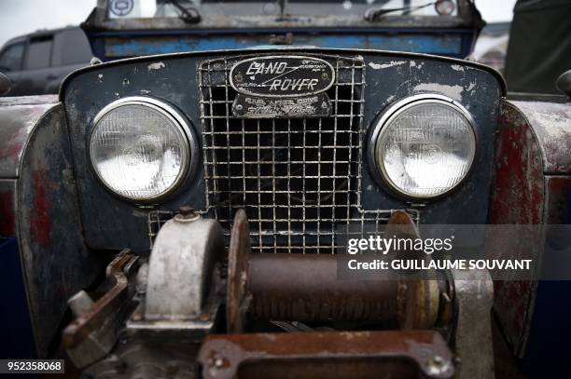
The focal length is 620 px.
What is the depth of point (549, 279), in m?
0.968
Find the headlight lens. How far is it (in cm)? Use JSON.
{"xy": [140, 148], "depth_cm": 102.6}
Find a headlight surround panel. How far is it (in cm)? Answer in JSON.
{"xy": [184, 100], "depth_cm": 105.6}
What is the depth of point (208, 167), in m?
1.078
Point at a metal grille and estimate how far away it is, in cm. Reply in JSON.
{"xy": [286, 166], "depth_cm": 111.7}
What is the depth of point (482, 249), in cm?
111.6
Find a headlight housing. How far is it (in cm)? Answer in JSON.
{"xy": [424, 146], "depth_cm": 101.8}
